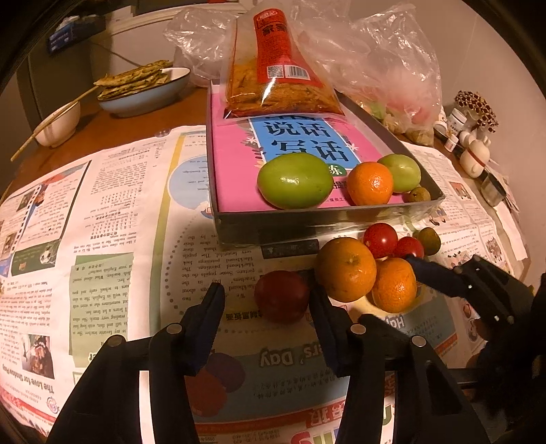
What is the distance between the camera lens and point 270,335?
118 millimetres

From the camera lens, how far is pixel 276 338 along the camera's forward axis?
11.7 centimetres

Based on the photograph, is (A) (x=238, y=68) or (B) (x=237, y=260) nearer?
(B) (x=237, y=260)

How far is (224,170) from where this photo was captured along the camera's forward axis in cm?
18.0

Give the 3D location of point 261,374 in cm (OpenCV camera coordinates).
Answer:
(-0.4, 8.2, 10.3)

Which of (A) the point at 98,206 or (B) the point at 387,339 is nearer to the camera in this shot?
(B) the point at 387,339

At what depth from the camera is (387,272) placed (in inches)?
4.71

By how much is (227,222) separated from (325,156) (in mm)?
146

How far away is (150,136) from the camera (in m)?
0.22

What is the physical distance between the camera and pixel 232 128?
0.736 feet

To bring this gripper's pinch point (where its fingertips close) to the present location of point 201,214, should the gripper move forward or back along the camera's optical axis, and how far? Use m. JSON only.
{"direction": "forward", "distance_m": 0.031}

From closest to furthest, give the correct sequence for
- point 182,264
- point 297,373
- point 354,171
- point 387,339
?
point 387,339, point 297,373, point 182,264, point 354,171

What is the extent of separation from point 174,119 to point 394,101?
0.37 m

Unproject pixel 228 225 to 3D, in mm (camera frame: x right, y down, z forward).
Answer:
(-24, -5, 122)

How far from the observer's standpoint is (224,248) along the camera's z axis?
0.15 meters

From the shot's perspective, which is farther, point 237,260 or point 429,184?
point 429,184

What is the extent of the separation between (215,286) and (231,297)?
0.061ft

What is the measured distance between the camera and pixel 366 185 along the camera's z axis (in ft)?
0.48

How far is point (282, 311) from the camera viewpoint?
0.349 ft

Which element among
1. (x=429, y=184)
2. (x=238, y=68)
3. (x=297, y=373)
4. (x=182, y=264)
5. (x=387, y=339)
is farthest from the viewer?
(x=238, y=68)

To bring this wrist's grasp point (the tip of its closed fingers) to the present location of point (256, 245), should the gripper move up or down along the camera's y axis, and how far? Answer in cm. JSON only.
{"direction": "up", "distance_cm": 2.7}

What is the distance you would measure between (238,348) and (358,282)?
81mm

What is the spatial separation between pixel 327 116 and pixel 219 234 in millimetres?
249

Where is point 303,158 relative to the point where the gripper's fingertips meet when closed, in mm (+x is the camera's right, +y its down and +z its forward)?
(25, -87, 10)

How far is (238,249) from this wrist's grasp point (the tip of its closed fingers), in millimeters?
37

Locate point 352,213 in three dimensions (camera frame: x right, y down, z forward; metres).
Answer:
(0.058, -0.014, 0.137)

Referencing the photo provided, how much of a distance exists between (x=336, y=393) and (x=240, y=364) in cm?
6.3
